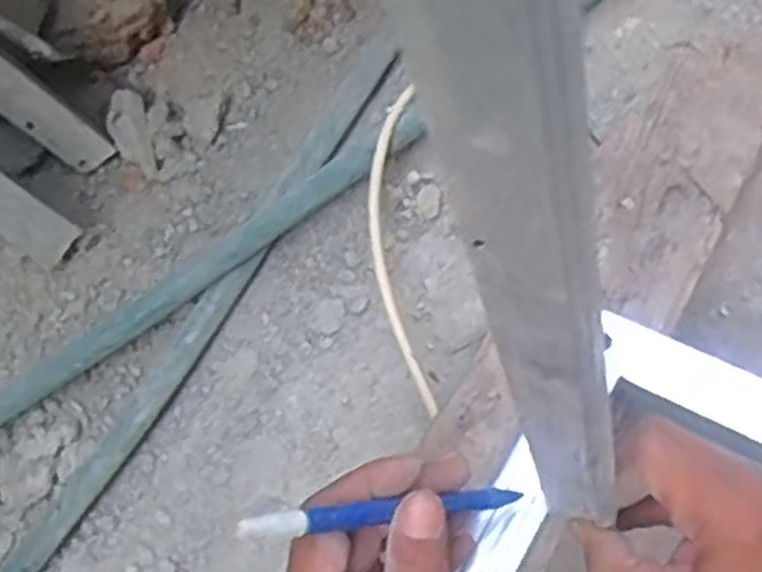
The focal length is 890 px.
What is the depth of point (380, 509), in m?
0.34
